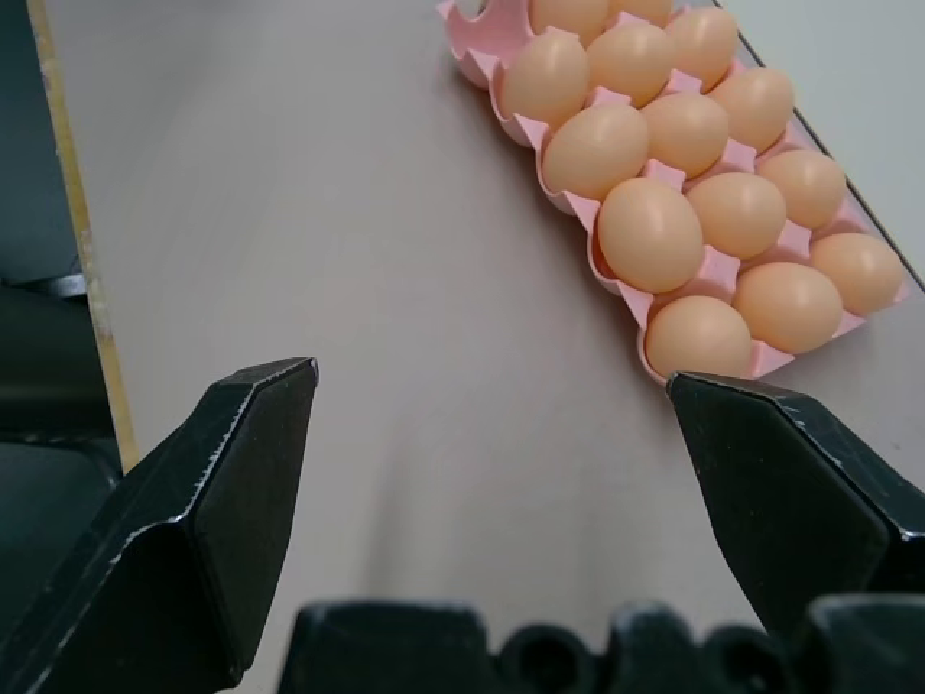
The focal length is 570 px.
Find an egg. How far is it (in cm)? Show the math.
Position in the image: (651, 237)
Endpoints: (635, 180), (663, 291)
Span in the image = sqrt((663 - 635)^2 + (291 - 180)^2) = 114 px
Actual span: about 4.7 cm
Depth = focal length * actual span / span in the image = 570 * 4.7 / 114 = 23.5 cm
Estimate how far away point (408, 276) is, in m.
0.253
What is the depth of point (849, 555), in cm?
6.2
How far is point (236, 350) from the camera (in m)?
0.229
